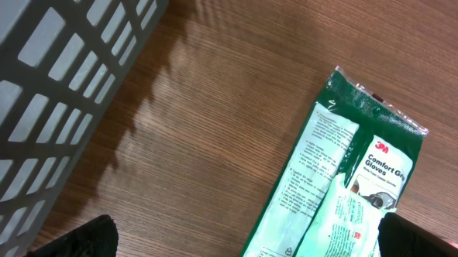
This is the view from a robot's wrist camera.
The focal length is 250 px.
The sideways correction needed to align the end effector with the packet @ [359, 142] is 11.8 centimetres to the right.
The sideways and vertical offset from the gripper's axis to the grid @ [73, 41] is 9.4 centimetres to the left and 6.1 centimetres up.
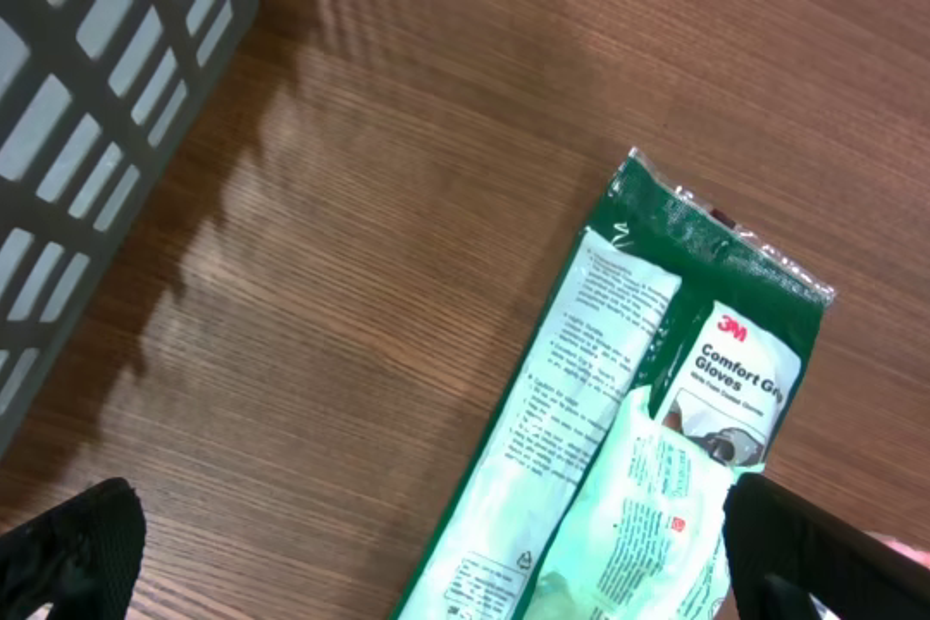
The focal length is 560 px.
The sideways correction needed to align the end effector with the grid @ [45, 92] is 9.4 centimetres to the left.
